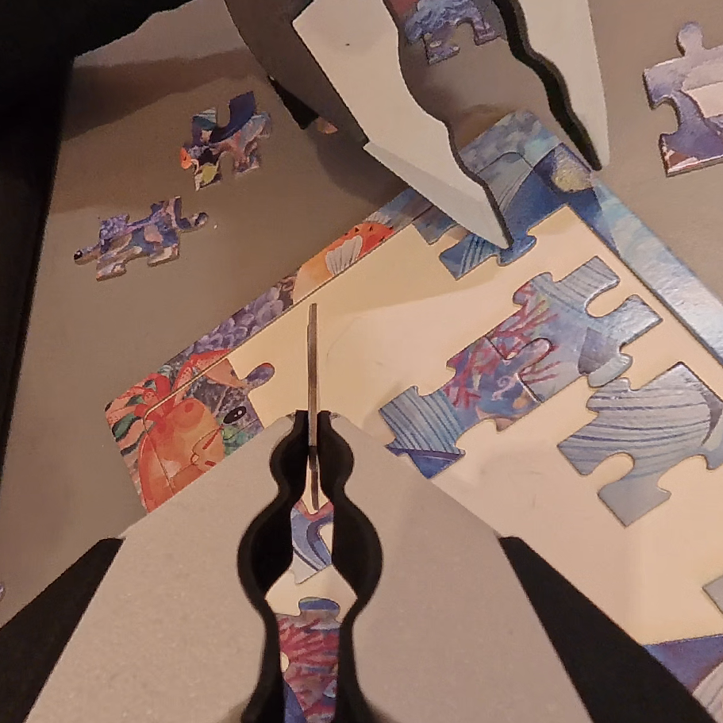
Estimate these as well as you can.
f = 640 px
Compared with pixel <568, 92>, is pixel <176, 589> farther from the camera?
No.

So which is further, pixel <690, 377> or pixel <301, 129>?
Pixel <301, 129>.

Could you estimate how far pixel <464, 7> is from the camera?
31.6 cm.

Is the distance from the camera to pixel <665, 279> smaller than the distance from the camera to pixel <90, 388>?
Yes.

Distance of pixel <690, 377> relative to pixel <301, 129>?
20.0 cm.

